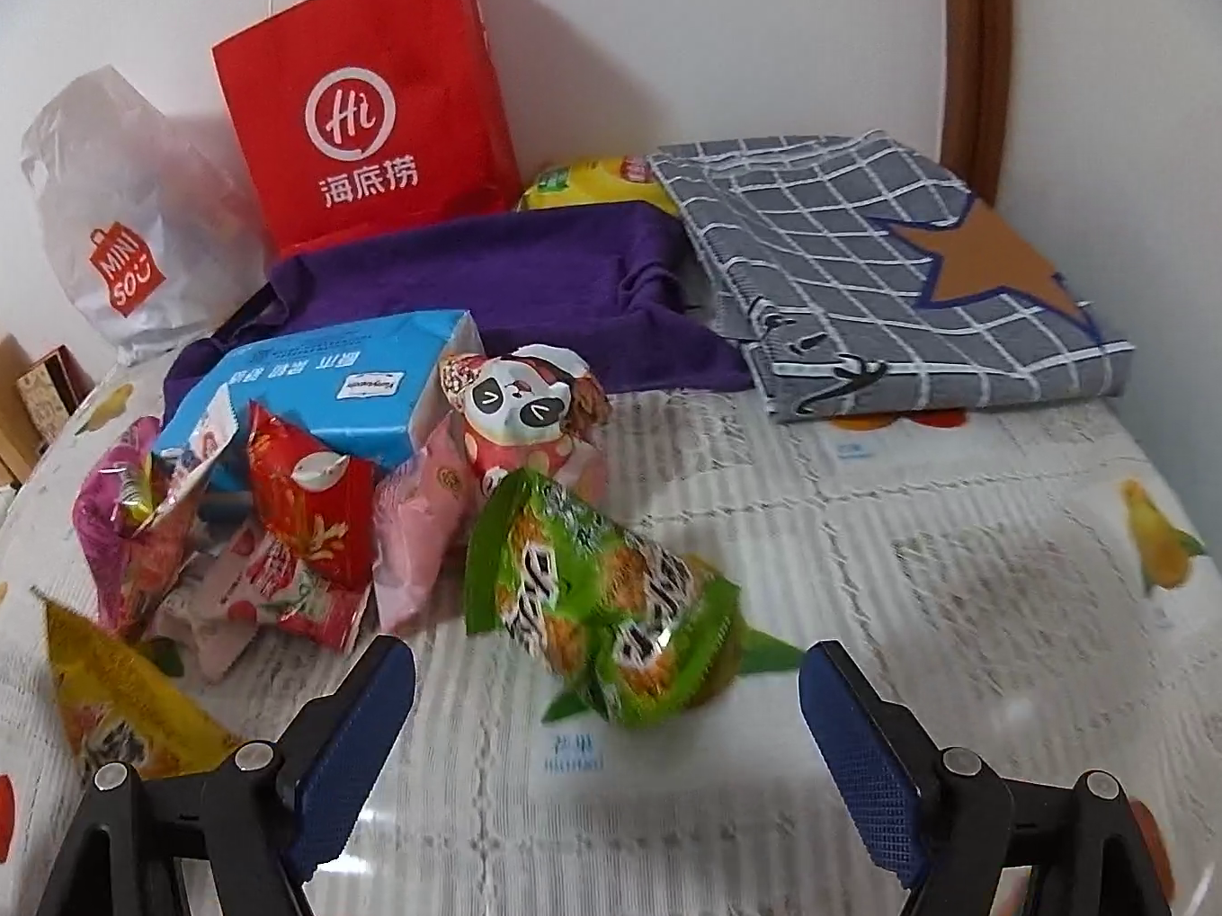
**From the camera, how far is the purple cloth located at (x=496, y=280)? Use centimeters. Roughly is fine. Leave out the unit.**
38

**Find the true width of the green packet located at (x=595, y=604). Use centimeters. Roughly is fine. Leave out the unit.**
5

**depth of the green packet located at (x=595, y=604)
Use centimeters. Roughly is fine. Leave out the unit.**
14

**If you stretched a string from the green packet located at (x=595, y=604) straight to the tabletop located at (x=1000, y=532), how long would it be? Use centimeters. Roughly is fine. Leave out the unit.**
17

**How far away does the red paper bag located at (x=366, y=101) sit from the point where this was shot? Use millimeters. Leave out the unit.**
325

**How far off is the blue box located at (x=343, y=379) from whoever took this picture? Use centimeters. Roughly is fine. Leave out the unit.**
20

